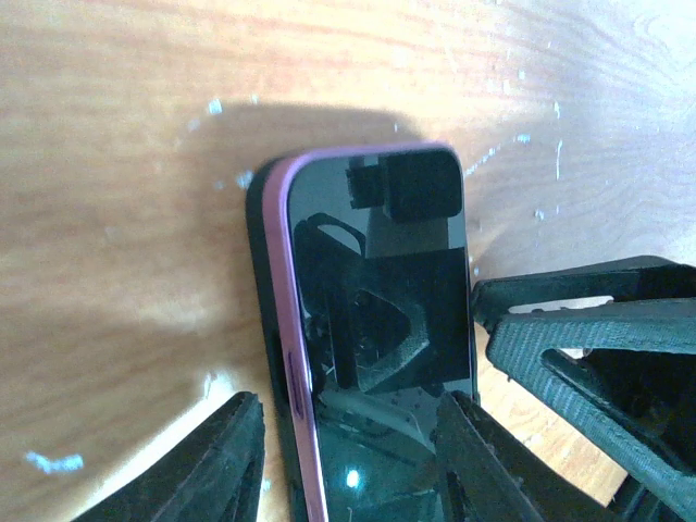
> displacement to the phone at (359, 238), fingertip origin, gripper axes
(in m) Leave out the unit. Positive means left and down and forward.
[-0.002, -0.032, 0.028]
